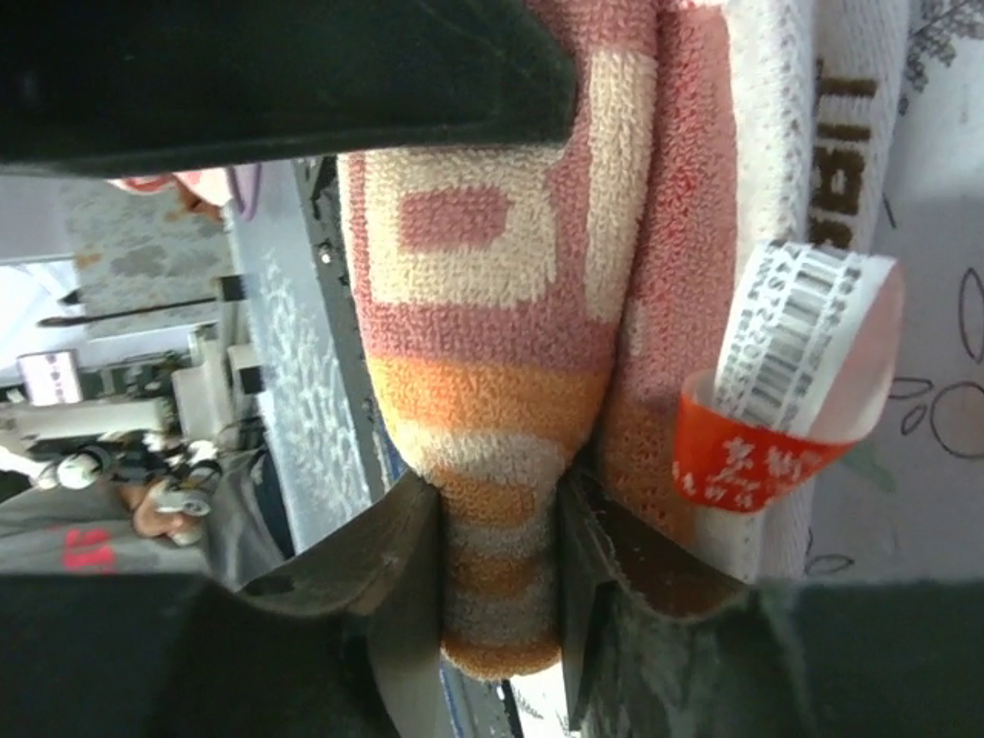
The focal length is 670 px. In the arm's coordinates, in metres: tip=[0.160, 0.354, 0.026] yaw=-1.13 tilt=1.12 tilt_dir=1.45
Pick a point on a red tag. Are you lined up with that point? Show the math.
Red tag: at (743, 465)
Where the gripper would land, going straight down: (595, 429)
Gap right in the picture ≈ 0.066 m
Gap up in the picture ≈ 0.029 m, after correcting for the viewing angle (in raw pixels, the point is below the landing spot)
Picture right, in the arm's axes = (cos(yaw), sin(yaw)) = (cos(-1.13), sin(-1.13)) = (0.427, -0.904)
Picture up, in the arm's axes = (-sin(yaw), cos(yaw)) = (0.904, 0.427)
Move = gap right × picture right + gap up × picture up = 0.066 × (0.427, -0.904) + 0.029 × (0.904, 0.427) = (0.054, -0.047) m
New position = tip + move = (0.160, 0.354) + (0.054, -0.047) = (0.214, 0.307) m
Distance to move = √(0.054² + (-0.047)²) = 0.072 m
Lined up (within 0.02 m)? 0.072 ≥ 0.02, so no
